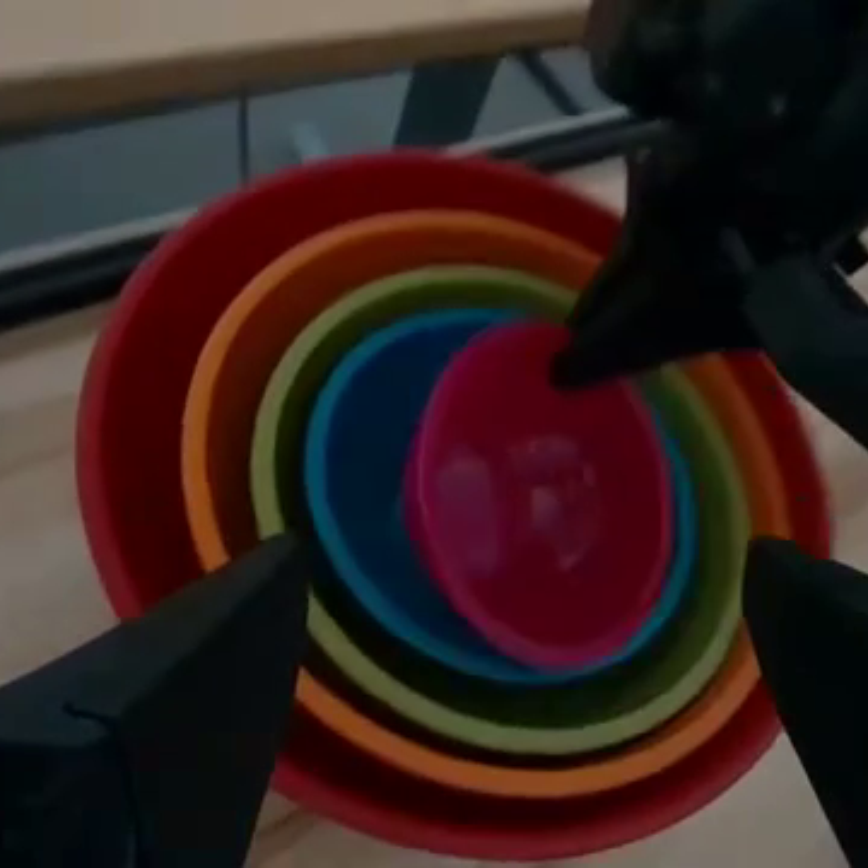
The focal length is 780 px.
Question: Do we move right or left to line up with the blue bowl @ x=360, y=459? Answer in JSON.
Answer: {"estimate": "left"}

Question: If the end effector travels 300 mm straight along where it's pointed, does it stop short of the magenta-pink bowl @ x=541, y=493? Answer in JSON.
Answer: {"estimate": false}

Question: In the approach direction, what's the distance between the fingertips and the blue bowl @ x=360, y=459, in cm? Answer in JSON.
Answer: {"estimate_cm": 17.9}

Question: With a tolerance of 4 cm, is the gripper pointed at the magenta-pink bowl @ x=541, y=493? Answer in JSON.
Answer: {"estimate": false}

